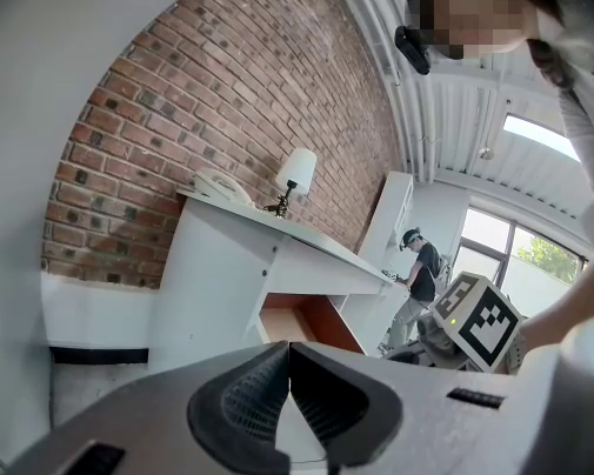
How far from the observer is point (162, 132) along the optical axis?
1.466 ft

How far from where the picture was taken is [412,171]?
2.528 metres

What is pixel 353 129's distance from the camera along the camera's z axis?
4.022ft

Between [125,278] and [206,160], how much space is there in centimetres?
51.6

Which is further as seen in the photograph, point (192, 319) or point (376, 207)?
point (376, 207)

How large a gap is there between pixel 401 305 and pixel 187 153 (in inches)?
80.07

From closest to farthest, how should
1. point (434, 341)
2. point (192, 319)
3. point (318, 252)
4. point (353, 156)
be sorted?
point (434, 341)
point (318, 252)
point (192, 319)
point (353, 156)

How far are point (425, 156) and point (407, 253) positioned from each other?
4.745ft

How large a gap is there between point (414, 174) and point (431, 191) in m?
0.426

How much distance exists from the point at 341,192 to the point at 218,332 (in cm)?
129.6

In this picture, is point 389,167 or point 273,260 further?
point 389,167

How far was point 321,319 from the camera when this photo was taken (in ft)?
1.494

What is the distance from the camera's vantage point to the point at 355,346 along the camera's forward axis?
0.379 m

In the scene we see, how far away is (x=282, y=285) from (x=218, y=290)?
4.59 inches

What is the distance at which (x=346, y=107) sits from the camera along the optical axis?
1.089 m

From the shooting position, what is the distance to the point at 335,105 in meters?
1.005

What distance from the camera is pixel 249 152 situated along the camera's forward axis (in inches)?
27.87

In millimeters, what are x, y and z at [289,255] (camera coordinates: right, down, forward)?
(-9, 23, 225)

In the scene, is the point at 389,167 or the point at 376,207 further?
the point at 389,167

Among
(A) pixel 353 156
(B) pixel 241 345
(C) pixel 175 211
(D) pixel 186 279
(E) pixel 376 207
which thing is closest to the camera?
(B) pixel 241 345

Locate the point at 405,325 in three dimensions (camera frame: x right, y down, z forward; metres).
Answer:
(1.155, 0.890, 1.586)

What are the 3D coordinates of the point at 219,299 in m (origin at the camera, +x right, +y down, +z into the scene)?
(-0.125, 0.098, 0.258)

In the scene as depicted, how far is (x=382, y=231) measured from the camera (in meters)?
1.758
